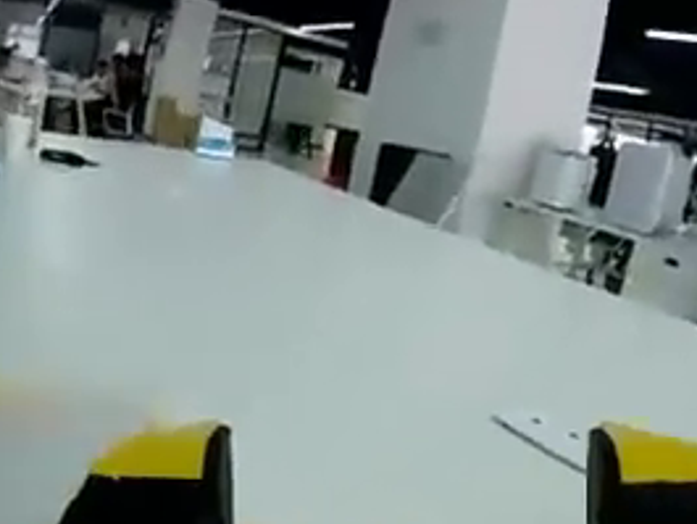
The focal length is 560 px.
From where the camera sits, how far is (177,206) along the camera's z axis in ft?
3.305

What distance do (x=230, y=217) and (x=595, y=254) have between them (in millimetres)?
2512

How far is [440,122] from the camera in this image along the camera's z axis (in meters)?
3.093

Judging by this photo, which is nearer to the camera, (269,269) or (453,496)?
(453,496)

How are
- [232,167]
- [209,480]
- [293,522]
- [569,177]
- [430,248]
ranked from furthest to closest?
[569,177]
[232,167]
[430,248]
[293,522]
[209,480]

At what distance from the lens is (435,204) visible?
182.6cm

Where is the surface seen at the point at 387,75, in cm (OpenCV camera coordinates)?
(25.0, -122.5, 350.3)

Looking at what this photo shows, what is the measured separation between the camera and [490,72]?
281.1 centimetres

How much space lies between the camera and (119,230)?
77.4 cm

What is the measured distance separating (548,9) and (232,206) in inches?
103.71

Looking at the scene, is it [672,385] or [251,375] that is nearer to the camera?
[251,375]

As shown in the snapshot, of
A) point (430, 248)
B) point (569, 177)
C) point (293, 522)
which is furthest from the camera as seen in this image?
point (569, 177)

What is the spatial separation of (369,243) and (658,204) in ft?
5.687

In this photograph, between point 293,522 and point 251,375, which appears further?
point 251,375

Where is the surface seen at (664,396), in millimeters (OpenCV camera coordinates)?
(344, 160, 536)

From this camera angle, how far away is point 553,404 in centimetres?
49.6

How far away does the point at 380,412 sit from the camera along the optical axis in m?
0.436

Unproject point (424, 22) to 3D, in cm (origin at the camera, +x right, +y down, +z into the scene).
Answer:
(46.5, -149.9, 323.6)

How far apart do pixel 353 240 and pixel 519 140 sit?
2.300m

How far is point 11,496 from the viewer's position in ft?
0.790

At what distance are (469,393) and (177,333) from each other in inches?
10.79

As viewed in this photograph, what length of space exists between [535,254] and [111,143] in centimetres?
229.5

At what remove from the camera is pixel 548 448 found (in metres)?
0.410
